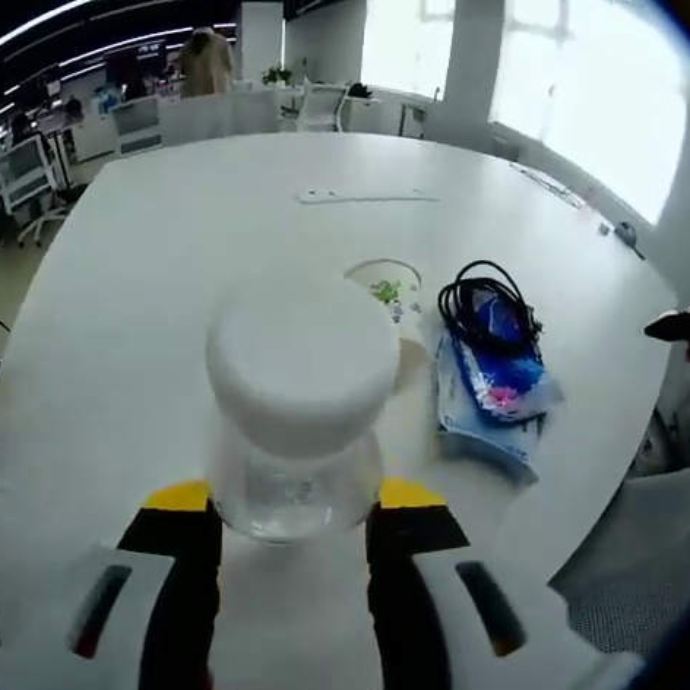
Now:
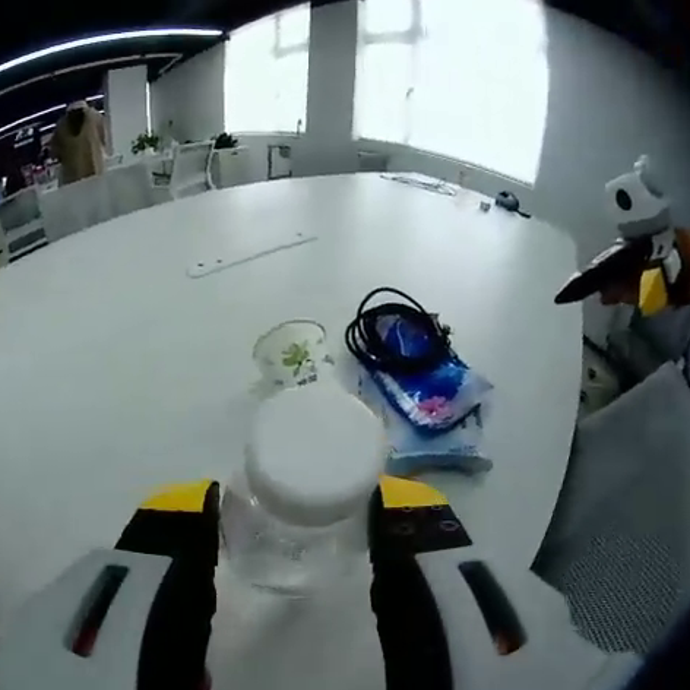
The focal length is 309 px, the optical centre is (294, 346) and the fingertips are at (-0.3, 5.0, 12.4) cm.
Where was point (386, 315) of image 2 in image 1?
[484, 290]
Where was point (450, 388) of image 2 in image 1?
[525, 383]
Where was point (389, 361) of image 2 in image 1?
[474, 334]
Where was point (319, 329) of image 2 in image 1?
[415, 276]
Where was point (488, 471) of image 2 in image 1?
[531, 485]
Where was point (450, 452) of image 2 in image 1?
[504, 448]
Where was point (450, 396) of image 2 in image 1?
[522, 392]
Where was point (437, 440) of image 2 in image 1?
[496, 432]
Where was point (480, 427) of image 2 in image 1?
[538, 437]
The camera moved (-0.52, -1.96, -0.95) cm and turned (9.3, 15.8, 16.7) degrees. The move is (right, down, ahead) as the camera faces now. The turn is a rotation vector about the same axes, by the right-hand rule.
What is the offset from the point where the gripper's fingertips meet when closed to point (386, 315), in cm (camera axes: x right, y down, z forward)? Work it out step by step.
In image 1: (484, 290)
Lens distortion: too large to triangulate
Depth by eye ≈ 33.1 cm
Right of the camera ≈ 10.2 cm
Down from the camera ≈ -3.5 cm
From the fingertips = (right, down, depth) − fingertips = (10.2, -3.5, 33.1) − (-0.3, 5.0, 12.4) = (10.5, -8.5, 20.7) cm
Between the fingers? no
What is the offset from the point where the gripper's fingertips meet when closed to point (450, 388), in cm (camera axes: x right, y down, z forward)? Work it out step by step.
In image 1: (525, 383)
Lens distortion: too large to triangulate
Depth by eye ≈ 25.7 cm
Right of the camera ≈ 14.4 cm
Down from the camera ≈ 3.8 cm
From the fingertips = (right, down, depth) − fingertips = (14.4, 3.8, 25.7) − (-0.3, 5.0, 12.4) = (14.7, -1.2, 13.3) cm
Between the fingers? no
